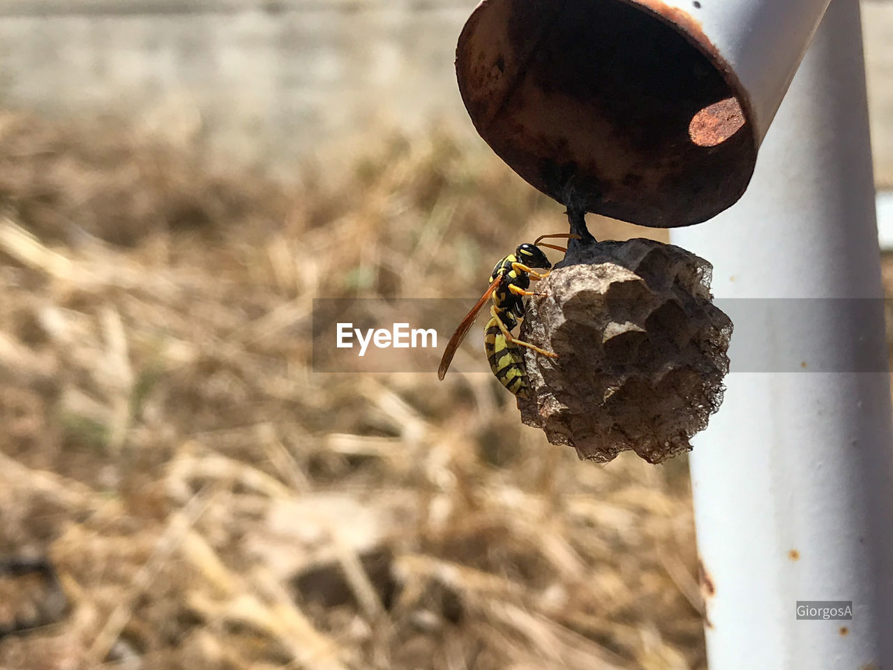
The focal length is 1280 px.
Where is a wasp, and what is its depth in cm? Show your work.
Location: (507, 313)
Endpoints: (491, 369), (541, 235)
Span in the image = sqrt((541 - 491)^2 + (369 - 235)^2) = 143 px
Physical span: about 1.3 cm
Depth = focal length * physical span / span in the image = 1280 * 1.3 / 143 = 11.6 cm
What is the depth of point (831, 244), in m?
0.098
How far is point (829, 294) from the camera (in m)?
0.098
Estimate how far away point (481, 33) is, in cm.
8.9
